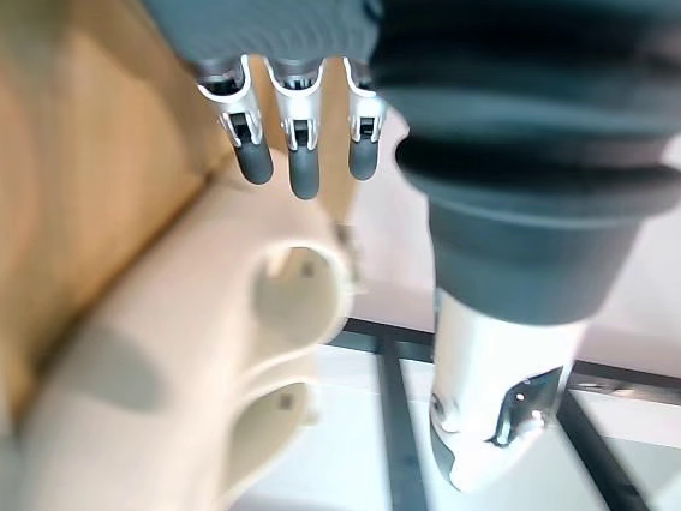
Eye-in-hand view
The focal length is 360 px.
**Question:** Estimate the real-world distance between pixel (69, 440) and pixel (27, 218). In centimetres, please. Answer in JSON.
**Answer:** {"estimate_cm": 5.3}

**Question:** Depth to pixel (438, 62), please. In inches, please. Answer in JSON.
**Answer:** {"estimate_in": 1.8}

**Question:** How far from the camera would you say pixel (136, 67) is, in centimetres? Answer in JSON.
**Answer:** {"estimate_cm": 9.6}

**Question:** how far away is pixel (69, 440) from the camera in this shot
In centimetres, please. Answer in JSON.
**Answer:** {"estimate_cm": 8.4}

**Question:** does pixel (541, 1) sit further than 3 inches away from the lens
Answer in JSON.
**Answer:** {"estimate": false}

